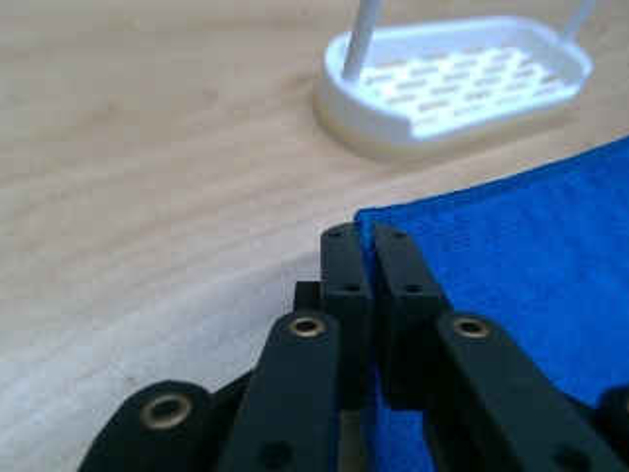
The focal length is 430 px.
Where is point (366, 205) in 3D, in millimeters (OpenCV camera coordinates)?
(21, -12, 172)

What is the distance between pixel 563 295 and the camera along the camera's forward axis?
0.160 m

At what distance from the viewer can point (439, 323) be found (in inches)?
2.84

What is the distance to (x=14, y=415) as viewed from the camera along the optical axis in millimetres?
106

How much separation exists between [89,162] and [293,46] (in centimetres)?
13.0

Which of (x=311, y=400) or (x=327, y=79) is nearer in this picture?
(x=311, y=400)

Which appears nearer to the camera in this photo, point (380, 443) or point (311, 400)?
point (311, 400)

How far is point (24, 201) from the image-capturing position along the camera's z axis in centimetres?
14.2

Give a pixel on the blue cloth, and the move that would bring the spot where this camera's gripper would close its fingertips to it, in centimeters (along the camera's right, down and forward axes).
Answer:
(594, 258), offset (10.4, 0.3, 6.1)

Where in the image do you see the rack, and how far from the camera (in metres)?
(455, 83), 0.217 metres

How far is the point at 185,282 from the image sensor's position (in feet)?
0.448

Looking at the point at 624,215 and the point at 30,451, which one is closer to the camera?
the point at 30,451

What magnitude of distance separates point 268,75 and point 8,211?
5.05 inches

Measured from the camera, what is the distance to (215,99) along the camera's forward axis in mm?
193

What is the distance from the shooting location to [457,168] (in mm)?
197

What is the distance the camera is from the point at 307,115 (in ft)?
0.655

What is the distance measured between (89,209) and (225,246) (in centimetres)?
4.8

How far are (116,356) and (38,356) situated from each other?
0.065 feet

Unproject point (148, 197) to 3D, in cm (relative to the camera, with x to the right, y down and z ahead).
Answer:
(-6.0, -1.4, 15.4)
